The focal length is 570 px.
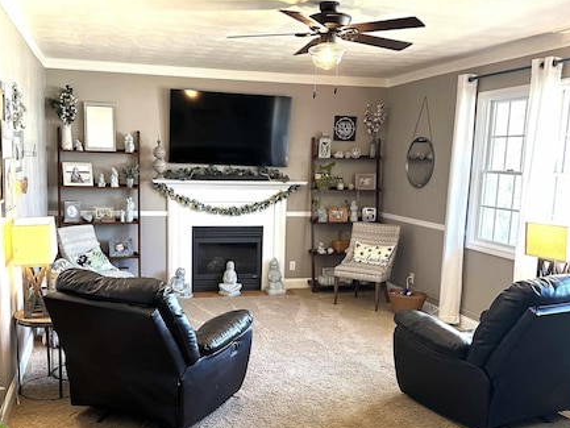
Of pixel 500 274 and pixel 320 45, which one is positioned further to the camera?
pixel 500 274

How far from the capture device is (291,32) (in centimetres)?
458

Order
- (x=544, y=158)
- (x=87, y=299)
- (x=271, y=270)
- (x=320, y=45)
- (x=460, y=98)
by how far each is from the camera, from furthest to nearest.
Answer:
(x=271, y=270) > (x=460, y=98) > (x=544, y=158) > (x=320, y=45) > (x=87, y=299)

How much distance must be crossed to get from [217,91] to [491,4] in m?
3.43

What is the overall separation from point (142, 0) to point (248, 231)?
11.6 ft

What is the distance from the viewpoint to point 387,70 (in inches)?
257

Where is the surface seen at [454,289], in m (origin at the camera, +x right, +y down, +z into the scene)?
(1.65, 0.74, 5.69)

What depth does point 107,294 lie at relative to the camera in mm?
2945

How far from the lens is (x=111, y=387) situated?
125 inches

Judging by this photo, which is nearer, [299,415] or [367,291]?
[299,415]

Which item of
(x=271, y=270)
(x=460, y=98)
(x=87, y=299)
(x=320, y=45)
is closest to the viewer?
(x=87, y=299)

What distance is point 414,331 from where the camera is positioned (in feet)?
12.0

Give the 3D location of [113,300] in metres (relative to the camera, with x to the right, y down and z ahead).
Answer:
(-0.90, 0.45, 2.93)

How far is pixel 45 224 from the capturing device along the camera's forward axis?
11.5 ft

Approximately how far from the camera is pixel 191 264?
6.67 m

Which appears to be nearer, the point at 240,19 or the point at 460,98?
the point at 240,19

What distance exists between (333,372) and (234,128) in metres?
3.28

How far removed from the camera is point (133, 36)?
478 cm

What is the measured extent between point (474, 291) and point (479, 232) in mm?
574

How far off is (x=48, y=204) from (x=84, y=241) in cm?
100

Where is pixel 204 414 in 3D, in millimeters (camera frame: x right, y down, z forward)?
(-472, 1176, 3286)

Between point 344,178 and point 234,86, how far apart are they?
175 cm

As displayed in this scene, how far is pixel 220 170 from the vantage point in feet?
21.9
